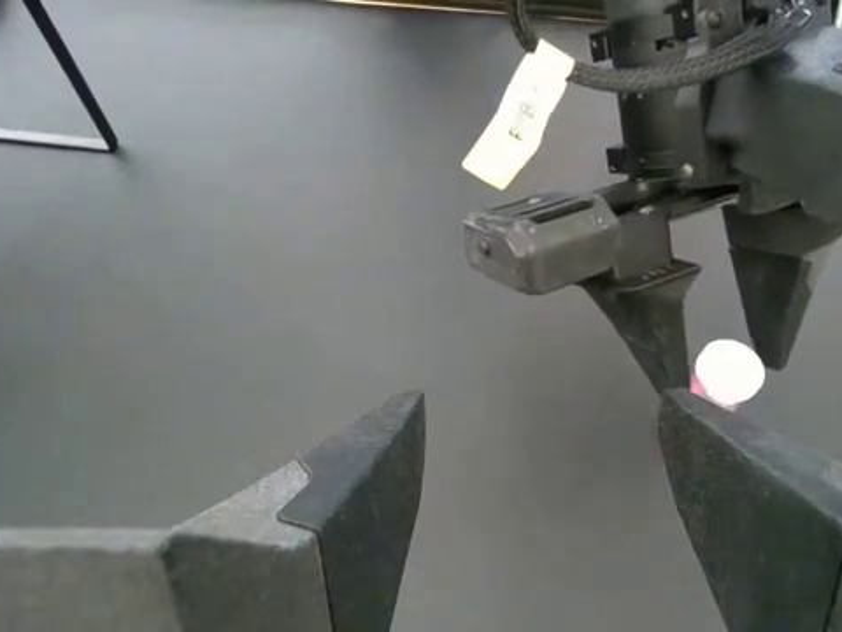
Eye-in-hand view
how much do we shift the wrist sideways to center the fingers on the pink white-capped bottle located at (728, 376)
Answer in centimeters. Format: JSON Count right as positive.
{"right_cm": 9.0}
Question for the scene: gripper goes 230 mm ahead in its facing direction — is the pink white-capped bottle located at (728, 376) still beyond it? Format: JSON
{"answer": false}
